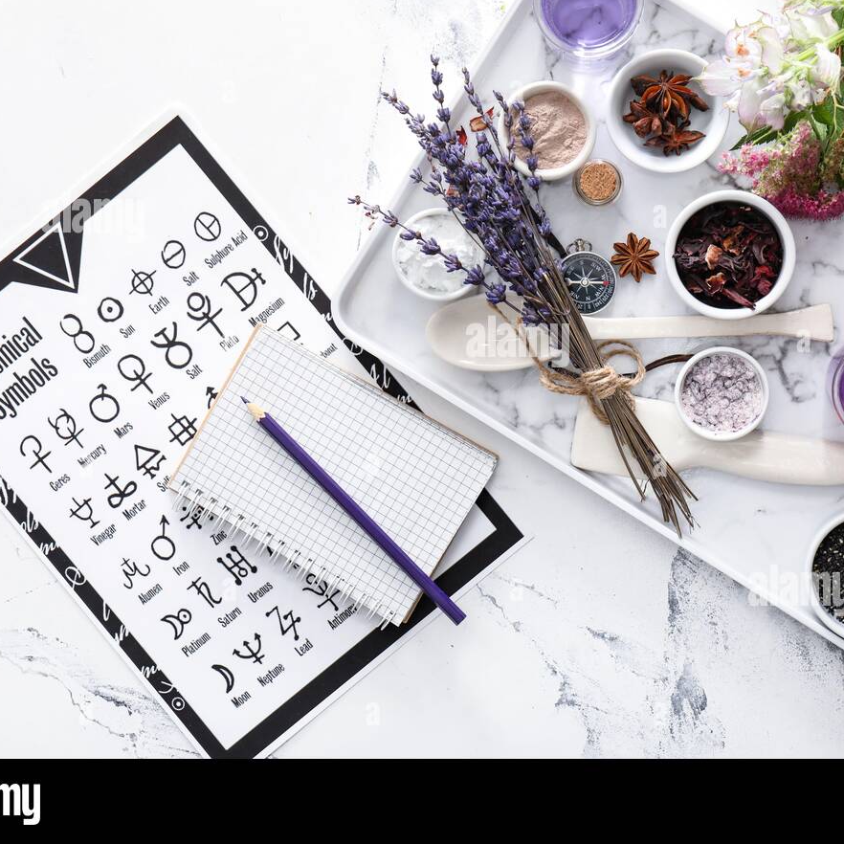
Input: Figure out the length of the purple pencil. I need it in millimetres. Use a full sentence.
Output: A ruler laid along the purple pencil would read about 172 millimetres.
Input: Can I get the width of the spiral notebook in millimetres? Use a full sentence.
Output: A gripper closing on the spiral notebook needs an opening of about 109 millimetres.
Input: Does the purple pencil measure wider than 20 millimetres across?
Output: no
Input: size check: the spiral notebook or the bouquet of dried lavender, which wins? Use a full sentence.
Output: The bigger of the two, the spiral notebook or the bouquet of dried lavender, is the bouquet of dried lavender.
